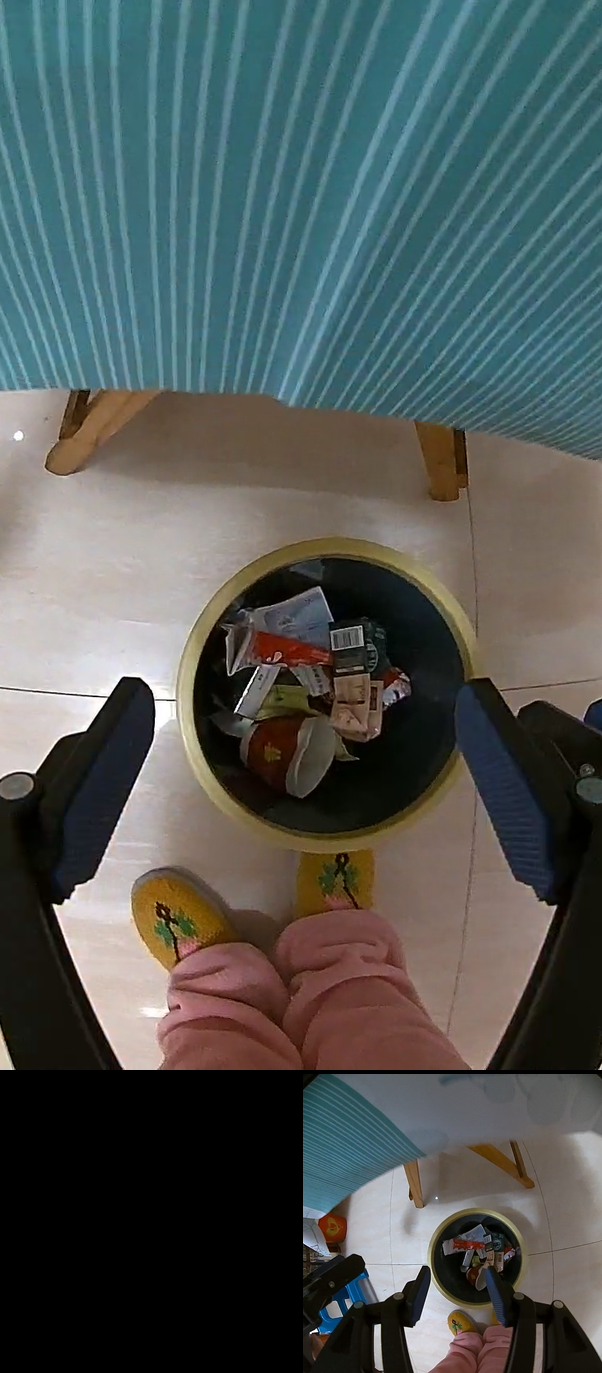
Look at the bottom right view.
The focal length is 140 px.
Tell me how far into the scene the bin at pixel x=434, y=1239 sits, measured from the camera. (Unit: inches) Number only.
13.8
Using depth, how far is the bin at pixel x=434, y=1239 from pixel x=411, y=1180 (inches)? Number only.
7.6
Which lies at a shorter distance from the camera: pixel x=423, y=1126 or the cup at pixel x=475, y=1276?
pixel x=423, y=1126
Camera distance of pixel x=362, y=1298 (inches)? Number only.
25.6
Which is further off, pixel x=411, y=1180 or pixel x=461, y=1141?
pixel x=411, y=1180
